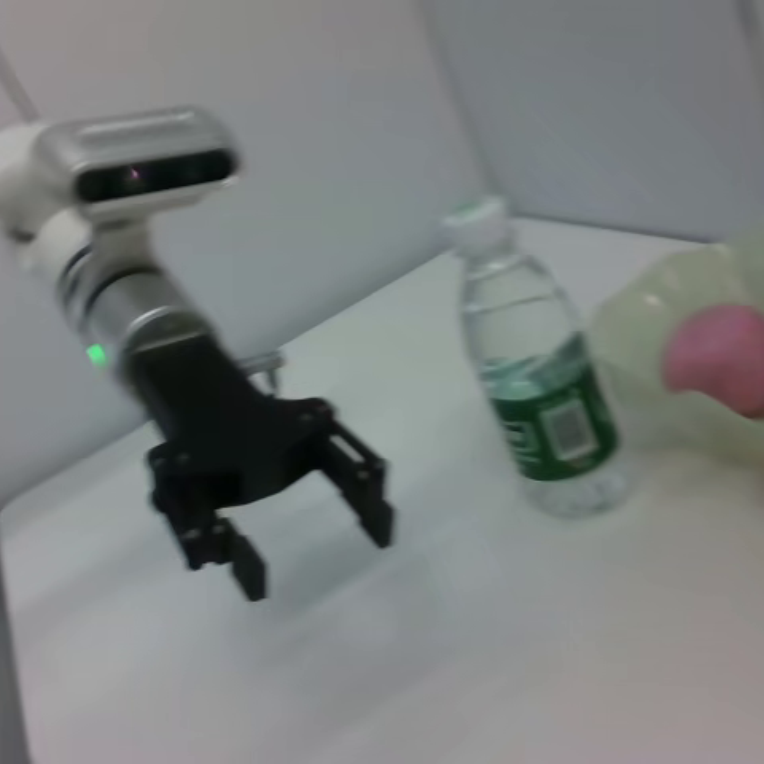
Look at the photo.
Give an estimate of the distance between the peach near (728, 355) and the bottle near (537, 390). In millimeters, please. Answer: That's roughly 110mm.
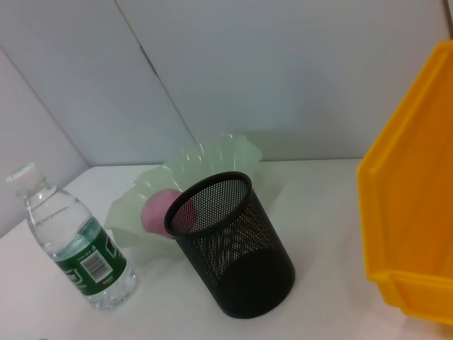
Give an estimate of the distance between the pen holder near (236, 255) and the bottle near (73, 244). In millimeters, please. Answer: That's roughly 189mm.
